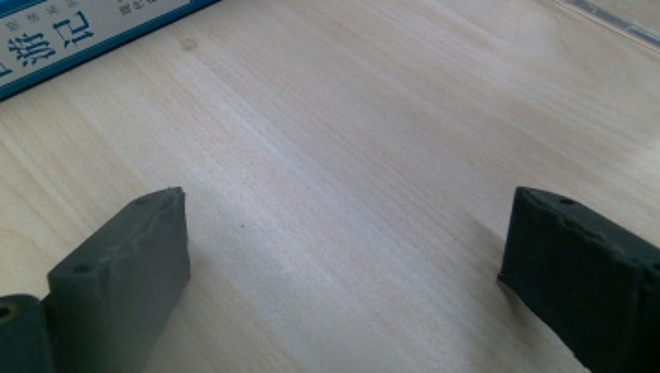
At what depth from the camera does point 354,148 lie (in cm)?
12.3

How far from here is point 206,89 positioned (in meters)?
0.132

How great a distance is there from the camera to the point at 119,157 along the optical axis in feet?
0.388

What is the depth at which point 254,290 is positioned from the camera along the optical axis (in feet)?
0.330

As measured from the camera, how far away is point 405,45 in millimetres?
145

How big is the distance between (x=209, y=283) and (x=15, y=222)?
0.059 meters

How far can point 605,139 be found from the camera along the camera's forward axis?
0.417 feet

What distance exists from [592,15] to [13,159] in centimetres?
20.7

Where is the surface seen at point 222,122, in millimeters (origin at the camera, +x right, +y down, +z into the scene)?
(-34, -20, 126)

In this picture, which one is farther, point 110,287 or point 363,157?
point 363,157

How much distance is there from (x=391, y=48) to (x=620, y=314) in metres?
0.107

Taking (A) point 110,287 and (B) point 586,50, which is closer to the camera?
(A) point 110,287

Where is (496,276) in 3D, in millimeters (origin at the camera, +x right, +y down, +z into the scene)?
(43, 23, 105)

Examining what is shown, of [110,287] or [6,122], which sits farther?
[6,122]

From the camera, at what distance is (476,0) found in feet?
0.518

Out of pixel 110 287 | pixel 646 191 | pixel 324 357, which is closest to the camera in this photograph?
pixel 110 287

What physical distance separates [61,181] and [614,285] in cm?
13.4

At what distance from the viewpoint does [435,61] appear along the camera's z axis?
0.141m

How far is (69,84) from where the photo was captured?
0.132 meters

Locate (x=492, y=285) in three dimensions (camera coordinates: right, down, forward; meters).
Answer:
(0.041, 0.025, 0.104)

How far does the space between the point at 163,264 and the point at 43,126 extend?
0.082m

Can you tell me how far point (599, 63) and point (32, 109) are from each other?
0.632 feet

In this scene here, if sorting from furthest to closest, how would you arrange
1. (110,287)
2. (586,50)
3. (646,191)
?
(586,50) > (646,191) > (110,287)
